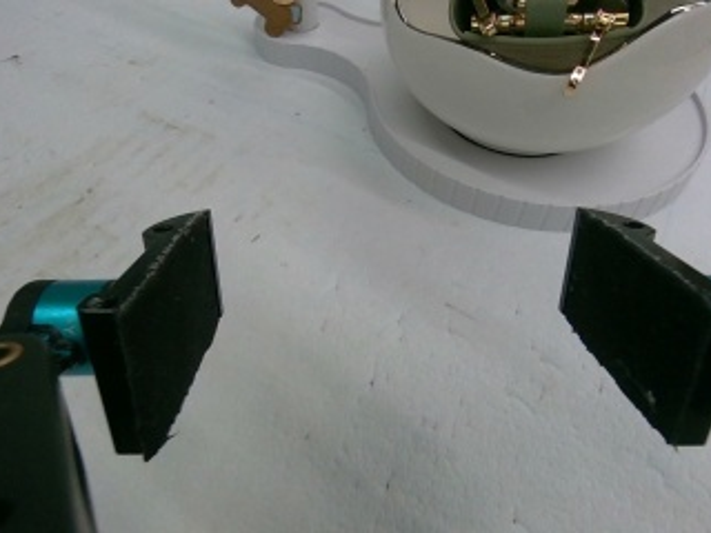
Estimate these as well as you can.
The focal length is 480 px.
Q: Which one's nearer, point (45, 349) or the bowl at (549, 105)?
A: That's point (45, 349).
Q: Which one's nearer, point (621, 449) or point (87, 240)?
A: That's point (621, 449).
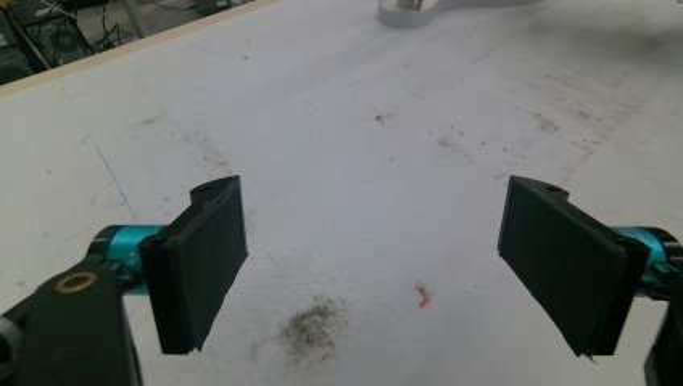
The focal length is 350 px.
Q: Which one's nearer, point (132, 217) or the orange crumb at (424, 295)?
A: That's the orange crumb at (424, 295).
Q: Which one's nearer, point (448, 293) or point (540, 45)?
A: That's point (448, 293).
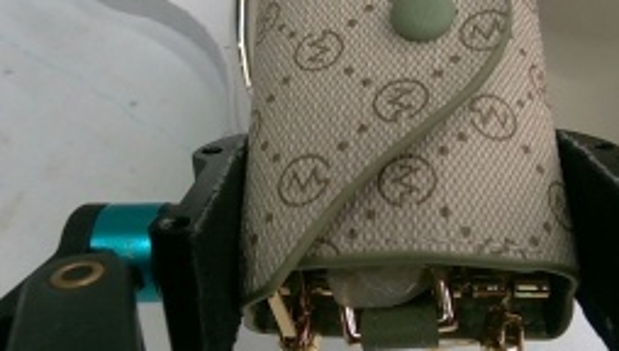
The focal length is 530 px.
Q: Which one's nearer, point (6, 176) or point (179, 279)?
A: That's point (179, 279).
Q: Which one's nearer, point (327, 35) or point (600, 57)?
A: That's point (327, 35).
